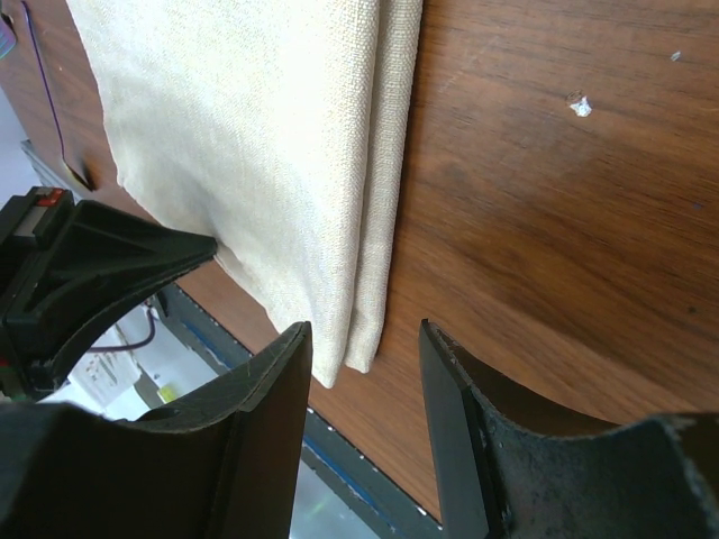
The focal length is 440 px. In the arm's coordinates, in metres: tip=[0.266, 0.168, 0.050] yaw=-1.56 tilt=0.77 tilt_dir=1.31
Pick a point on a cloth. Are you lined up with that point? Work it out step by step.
Cloth: pixel (255, 112)
Spot straight below the gripper: (436, 273)
Gap right in the image ≈ -0.098 m
Gap up in the image ≈ 0.041 m
Image right, in the arm's axes = (cos(yaw), sin(yaw)) = (cos(-1.56), sin(-1.56)) = (0.011, -1.000)
Image up, in the arm's axes = (-sin(yaw), cos(yaw)) = (1.000, 0.011)
Move = gap right · image right + gap up · image up = -0.098 · (0.011, -1.000) + 0.041 · (1.000, 0.011) = (0.040, 0.098) m
Target = tip + move = (0.266, 0.168) + (0.040, 0.098) = (0.306, 0.266) m
Length of the move = √(0.040² + 0.098²) = 0.106 m
Lined up (within 0.02 m)? 0.106 ≥ 0.02, so no
